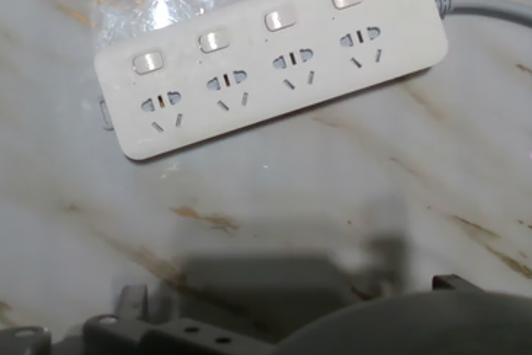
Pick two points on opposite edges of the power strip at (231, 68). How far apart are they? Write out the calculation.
Actual span ≈ 20.6 cm
Edge pixels: (107, 110), (433, 1)
Apparent span = √((433 - 107)² + (110 - 1)²) = 344 px
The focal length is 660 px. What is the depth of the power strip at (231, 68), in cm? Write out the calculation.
Distance from the camera = focal length × actual span / apparent span = 660 × 20.6 / 344 = 39.5 cm
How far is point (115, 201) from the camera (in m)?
0.427
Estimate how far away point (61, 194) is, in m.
0.428
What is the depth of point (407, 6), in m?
0.396
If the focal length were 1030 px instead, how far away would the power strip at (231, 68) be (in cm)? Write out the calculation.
Distance from the camera = focal length × actual span / apparent span = 1030 × 20.6 / 344 = 61.7 cm
